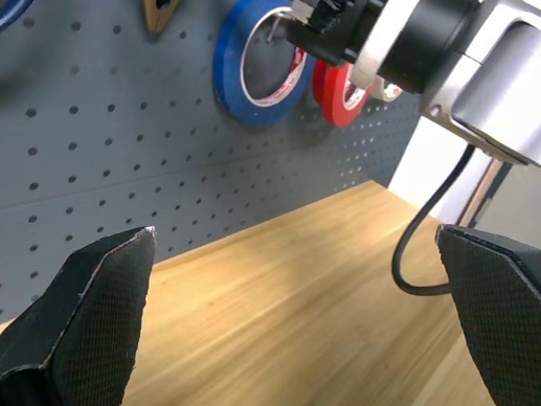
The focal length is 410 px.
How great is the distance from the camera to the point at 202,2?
10.23 inches

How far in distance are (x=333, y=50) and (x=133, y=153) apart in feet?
0.540

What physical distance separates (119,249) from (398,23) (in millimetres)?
136

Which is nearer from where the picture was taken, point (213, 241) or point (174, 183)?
point (174, 183)

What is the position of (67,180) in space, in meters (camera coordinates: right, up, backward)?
(-0.130, 0.015, -0.261)

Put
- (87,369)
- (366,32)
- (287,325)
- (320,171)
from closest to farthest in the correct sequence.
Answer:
1. (87,369)
2. (366,32)
3. (287,325)
4. (320,171)

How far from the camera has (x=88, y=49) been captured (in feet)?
0.735

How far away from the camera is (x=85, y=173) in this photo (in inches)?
10.52

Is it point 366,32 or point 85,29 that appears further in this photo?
point 85,29

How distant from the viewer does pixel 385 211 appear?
585mm

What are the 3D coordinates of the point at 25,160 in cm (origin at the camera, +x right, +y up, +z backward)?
(-14.2, 2.5, -23.4)

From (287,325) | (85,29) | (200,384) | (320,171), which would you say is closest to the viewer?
(85,29)

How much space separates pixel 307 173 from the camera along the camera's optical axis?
19.25 inches

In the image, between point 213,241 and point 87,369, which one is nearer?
point 87,369

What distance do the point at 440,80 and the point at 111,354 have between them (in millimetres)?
151

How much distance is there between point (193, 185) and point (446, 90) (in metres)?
0.237

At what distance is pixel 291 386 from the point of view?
0.309 metres

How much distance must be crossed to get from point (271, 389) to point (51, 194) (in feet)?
0.671

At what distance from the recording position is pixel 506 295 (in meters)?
0.077

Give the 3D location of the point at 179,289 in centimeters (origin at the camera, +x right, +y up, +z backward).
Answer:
(-7.9, -7.5, -35.6)

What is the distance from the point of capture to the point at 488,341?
0.083 meters

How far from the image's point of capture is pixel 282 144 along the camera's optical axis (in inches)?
16.40

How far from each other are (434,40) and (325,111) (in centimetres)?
24.8
